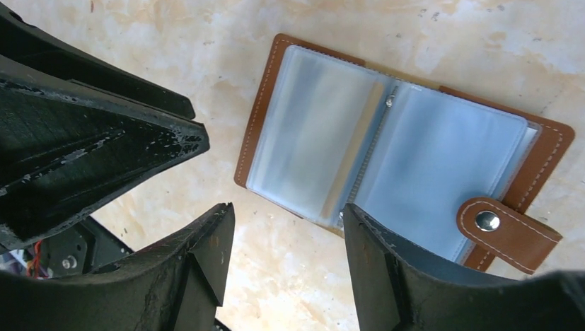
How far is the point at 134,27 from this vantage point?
0.237 meters

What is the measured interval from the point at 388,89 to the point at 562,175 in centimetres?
9.3

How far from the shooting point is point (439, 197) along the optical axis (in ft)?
0.490

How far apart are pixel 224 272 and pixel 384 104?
0.379 ft

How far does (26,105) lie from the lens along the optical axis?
0.102 metres

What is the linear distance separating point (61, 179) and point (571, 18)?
226mm

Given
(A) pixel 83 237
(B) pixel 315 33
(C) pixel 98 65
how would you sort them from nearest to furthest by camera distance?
(C) pixel 98 65, (B) pixel 315 33, (A) pixel 83 237

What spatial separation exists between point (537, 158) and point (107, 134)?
176mm

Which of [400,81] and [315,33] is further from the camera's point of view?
[315,33]

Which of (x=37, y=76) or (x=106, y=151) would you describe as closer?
(x=37, y=76)

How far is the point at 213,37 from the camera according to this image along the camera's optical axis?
210 mm

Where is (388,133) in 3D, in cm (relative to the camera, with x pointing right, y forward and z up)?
(5.1, 16.2, 1.7)

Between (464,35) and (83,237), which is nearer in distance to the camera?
(464,35)

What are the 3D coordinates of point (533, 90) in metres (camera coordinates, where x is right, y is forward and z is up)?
(0.116, 0.144, 0.036)

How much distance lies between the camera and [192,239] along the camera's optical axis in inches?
3.79

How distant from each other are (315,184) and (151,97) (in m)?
0.102

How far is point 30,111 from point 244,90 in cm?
12.3

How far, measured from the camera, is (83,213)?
122 mm

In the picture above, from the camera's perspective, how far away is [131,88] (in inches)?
5.86

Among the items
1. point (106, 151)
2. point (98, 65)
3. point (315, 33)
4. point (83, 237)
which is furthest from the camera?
point (83, 237)

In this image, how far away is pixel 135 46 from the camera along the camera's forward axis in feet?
0.788

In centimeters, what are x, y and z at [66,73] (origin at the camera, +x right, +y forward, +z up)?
(-10.2, 13.7, 4.1)

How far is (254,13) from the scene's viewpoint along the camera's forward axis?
0.195 m
